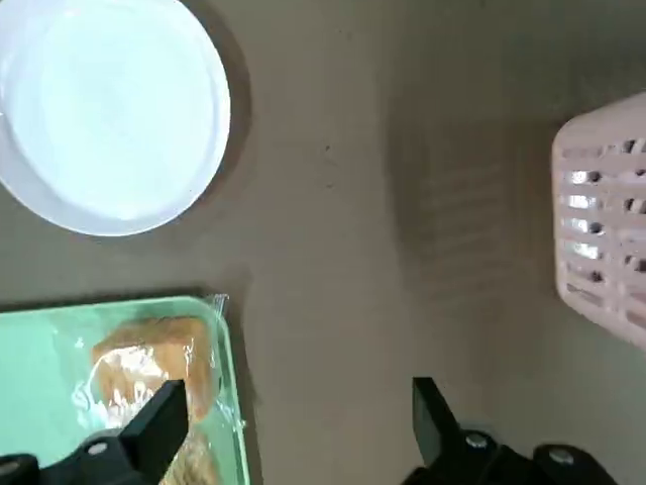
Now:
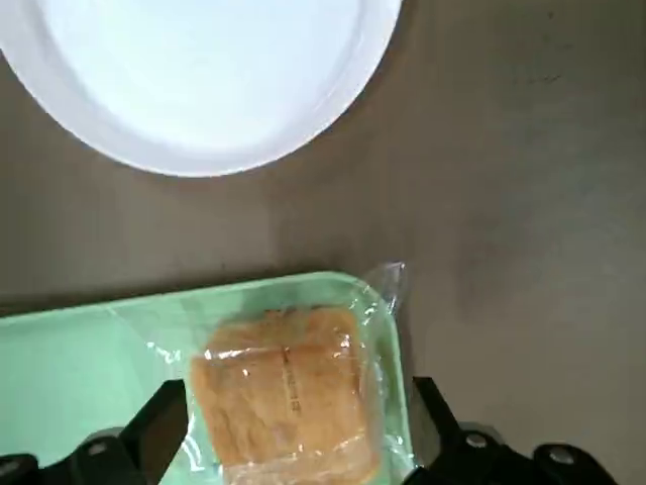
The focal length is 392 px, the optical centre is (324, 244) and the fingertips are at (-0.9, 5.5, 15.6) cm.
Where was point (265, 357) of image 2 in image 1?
[142, 345]
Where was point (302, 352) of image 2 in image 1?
[165, 345]
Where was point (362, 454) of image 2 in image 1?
[195, 403]
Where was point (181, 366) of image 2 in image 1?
[87, 349]
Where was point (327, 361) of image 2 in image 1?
[179, 351]
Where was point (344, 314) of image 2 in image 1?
[197, 322]
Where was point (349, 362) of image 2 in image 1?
[193, 349]
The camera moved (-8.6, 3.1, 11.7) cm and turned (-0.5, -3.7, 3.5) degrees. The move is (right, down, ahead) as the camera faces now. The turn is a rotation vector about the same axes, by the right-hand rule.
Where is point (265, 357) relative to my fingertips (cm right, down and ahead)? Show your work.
Match in image 1: (142, 345)
Lens distortion: small
Without the rotation = (142, 345) rotated by (0.5, 3.7, -3.5) degrees = (178, 349)
Parallax in x = 178 - 265 = -87 px
Pixels from centre = 178 - 324 = -146 px
Depth = (focal length * move right - pixels from centre * move ahead) / parallax = (392 * (-8.6) - (-146) * 11.7) / (-87) = (-3371.2 - (-1708.2)) / (-87) = -1663 / (-87) = 19.1 cm
Right of the camera = (x - centre x) * depth / focal length = (265 - 324) * 19.1 / 392 = -2.9 cm
Down from the camera = (y - centre y) * depth / focal length = (357 - 244) * 19.1 / 392 = 5.5 cm
From the fingertips = (right, down, depth) - fingertips = (-2.9, 5.5, 19.1) - (-0.9, 5.5, 15.6) = (-2.0, 0.0, 3.5) cm
Between the fingers? no
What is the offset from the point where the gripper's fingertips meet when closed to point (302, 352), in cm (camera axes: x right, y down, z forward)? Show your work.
Match in image 1: (165, 345)
Lens distortion: small
Without the rotation = (165, 345) rotated by (0.5, 3.7, -3.5) degrees = (200, 348)
Parallax in x = 200 - 302 = -102 px
Pixels from centre = 200 - 324 = -124 px
Depth = (focal length * move right - pixels from centre * move ahead) / parallax = (392 * (-8.6) - (-124) * 11.7) / (-102) = (-3371.2 - (-1450.8)) / (-102) = -1920.4 / (-102) = 18.8 cm
Right of the camera = (x - centre x) * depth / focal length = (302 - 324) * 18.8 / 392 = -1.1 cm
Down from the camera = (y - centre y) * depth / focal length = (352 - 244) * 18.8 / 392 = 5.2 cm
From the fingertips = (right, down, depth) - fingertips = (-1.1, 5.2, 18.8) - (-0.9, 5.5, 15.6) = (-0.2, -0.3, 3.2) cm
Between the fingers? no
